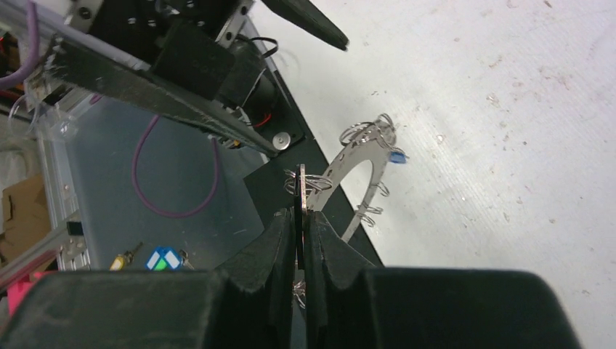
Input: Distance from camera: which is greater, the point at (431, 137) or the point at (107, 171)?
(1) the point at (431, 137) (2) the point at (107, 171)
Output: 2
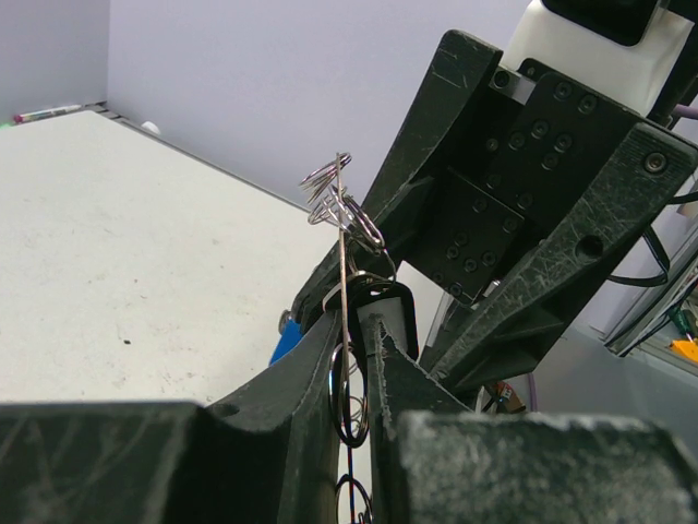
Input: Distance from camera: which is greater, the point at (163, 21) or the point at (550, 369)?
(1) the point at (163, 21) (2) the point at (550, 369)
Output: 1
